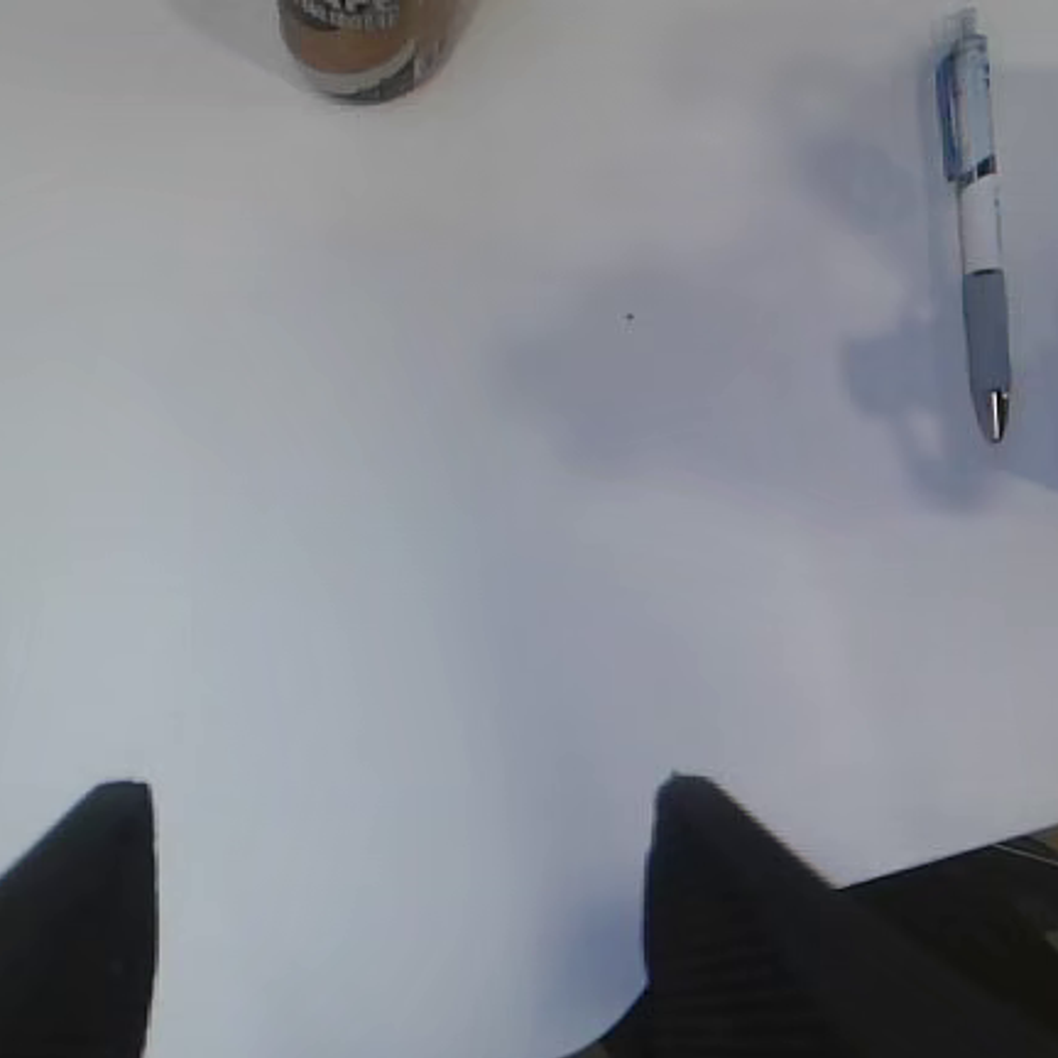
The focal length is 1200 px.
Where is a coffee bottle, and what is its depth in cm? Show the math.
Position in the image: (366, 50)
Edges: (292, 51), (444, 51)
Span in pixels = 444 - 292 = 152 px
Actual span: about 5.0 cm
Distance from the camera = focal length * actual span / span in pixels = 1200 * 5.0 / 152 = 39.5 cm
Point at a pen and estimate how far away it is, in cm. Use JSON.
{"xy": [963, 72], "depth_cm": 40.4}
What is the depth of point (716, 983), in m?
0.100
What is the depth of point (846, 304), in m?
0.401
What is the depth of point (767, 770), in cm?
37.8
